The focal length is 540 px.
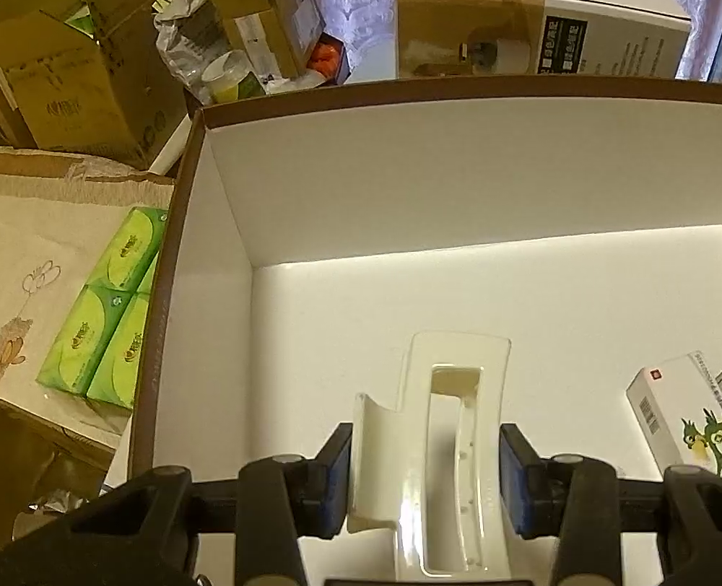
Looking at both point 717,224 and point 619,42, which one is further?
point 717,224

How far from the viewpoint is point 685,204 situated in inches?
11.74

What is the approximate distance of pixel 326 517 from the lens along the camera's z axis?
101 mm

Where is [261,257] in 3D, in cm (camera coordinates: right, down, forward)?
(-5.9, -2.1, 31.5)

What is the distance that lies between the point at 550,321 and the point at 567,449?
0.076 meters

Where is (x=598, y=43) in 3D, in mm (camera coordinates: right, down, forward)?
(138, -153, 277)

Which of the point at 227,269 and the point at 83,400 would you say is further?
the point at 83,400

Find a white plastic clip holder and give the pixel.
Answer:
[445,424]

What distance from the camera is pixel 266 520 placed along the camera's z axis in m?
0.079

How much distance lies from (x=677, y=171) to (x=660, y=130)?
3.8 centimetres

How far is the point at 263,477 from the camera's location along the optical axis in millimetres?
96

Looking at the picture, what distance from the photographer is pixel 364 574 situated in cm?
21.6

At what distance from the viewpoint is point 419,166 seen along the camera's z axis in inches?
10.59

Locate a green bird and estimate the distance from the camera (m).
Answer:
(715, 434), 0.206 m

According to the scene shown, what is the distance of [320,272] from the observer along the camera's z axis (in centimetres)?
31.8

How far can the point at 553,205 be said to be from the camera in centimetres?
29.5

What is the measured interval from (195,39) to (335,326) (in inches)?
29.18

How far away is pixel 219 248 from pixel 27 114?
0.908 m
